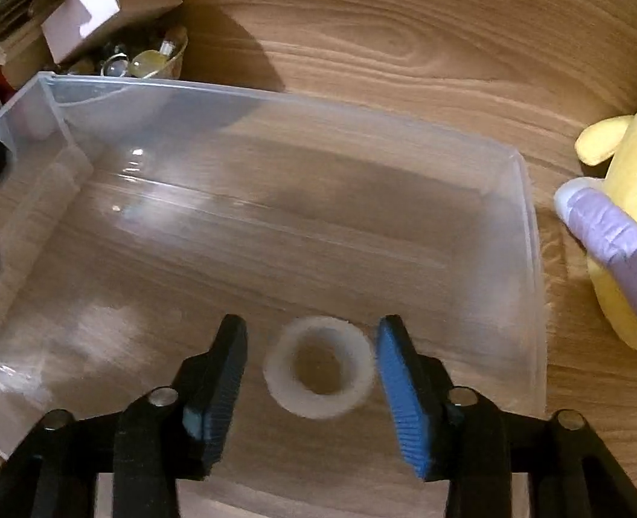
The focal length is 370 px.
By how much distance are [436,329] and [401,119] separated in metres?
0.100

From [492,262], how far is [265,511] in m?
0.139

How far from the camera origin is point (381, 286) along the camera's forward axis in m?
0.186

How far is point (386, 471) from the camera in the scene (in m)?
0.138

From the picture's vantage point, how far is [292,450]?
142 millimetres

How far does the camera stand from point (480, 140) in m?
0.137

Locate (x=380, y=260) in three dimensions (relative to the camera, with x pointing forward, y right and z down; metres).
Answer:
(0.193, 0.032, 0.001)

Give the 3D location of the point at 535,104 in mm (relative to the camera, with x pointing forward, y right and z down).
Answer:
(207, 150, -103)

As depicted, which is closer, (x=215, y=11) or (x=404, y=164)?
(x=404, y=164)

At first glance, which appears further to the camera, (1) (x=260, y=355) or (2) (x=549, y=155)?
(2) (x=549, y=155)

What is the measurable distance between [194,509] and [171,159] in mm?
177

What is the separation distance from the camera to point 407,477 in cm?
13.7

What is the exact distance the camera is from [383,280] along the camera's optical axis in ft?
0.615

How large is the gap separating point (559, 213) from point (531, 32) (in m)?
0.111

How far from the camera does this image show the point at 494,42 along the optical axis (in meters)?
0.184

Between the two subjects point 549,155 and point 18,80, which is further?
point 549,155

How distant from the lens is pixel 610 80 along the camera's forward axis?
168 millimetres

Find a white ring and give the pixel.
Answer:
[319, 365]

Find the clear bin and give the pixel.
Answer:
(528,220)
